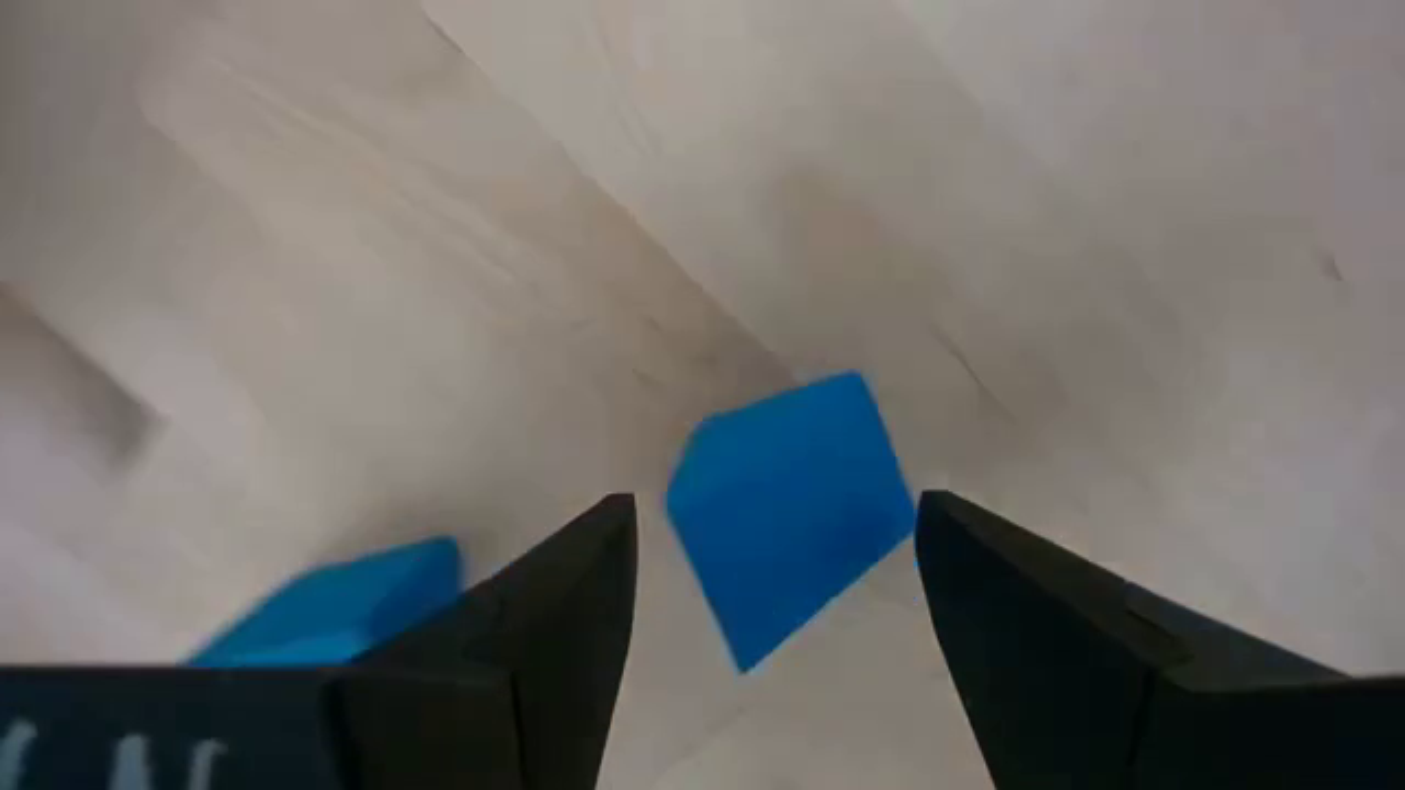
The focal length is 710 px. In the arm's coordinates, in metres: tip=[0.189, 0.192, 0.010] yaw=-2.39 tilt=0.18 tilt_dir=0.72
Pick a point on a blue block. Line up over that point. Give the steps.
Blue block: at (793, 516)
Going straight down, the gripper lands at: (773, 517)
Offset right in the picture ≈ 0.004 m
Offset up in the picture ≈ 0.003 m
Picture right, in the arm's axes = (cos(yaw), sin(yaw)) = (cos(-2.39), sin(-2.39)) = (-0.731, -0.683)
Picture up, in the arm's axes = (-sin(yaw), cos(yaw)) = (0.683, -0.731)
Move = offset right * picture right + offset up * picture up = 0.004 * (-0.731, -0.683) + 0.003 * (0.683, -0.731) = (-0.001, -0.005) m
Target = tip + move = (0.189, 0.192) + (-0.001, -0.005) = (0.188, 0.187) m
Length of the move = sqrt((-0.001)^2 + (-0.005)^2) = 0.005 m
Lined up already (within 0.02 m)? 0.005 < 0.02, so yes
